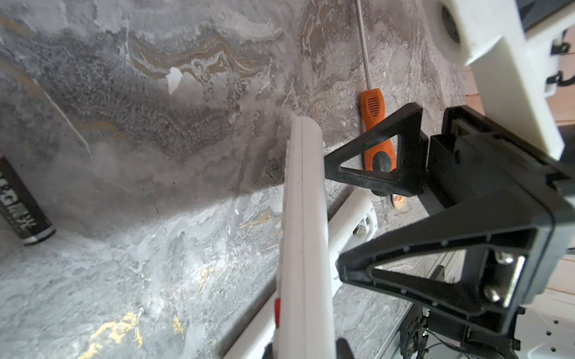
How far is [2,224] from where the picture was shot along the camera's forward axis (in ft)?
0.364

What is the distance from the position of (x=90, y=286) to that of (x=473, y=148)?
19.5 centimetres

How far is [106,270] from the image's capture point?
135 millimetres

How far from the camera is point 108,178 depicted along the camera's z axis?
0.134 m

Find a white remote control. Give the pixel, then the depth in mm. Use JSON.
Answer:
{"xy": [304, 241], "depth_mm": 101}

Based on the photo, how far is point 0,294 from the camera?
0.364 ft

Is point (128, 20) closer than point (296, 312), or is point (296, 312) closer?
point (296, 312)

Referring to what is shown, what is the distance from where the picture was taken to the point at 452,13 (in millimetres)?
110

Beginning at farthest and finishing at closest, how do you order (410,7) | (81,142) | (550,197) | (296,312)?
(410,7)
(81,142)
(550,197)
(296,312)

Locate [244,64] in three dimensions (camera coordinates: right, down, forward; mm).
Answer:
(-26, -66, 181)

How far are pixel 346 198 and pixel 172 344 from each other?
0.598 ft

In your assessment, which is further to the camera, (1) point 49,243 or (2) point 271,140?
(2) point 271,140

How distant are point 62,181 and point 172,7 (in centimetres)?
9.2

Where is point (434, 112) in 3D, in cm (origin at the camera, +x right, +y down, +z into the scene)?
(23.6, -10.0, 44.4)

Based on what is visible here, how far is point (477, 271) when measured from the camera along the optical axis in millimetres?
121

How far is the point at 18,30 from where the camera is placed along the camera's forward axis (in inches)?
4.40

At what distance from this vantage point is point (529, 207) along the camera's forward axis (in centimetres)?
10.3

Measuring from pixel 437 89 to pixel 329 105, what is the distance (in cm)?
29.7
